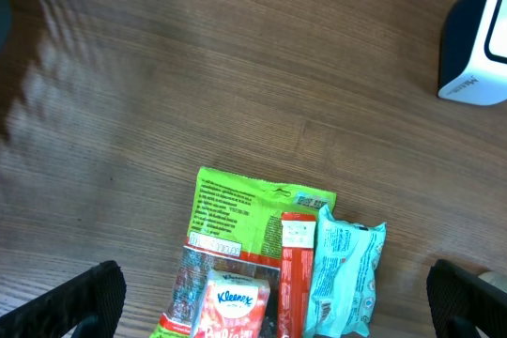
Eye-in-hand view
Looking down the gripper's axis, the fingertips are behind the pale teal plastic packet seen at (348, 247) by 157 millimetres.
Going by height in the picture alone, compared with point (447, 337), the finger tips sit higher.
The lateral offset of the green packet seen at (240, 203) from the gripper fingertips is 34 millimetres to the left.
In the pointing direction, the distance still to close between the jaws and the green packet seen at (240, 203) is 172 millimetres.
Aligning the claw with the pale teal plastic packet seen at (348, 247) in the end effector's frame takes 68 millimetres to the right and 121 millimetres down.
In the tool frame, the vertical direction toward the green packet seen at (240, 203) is down.
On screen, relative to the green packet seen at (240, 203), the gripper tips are lower.
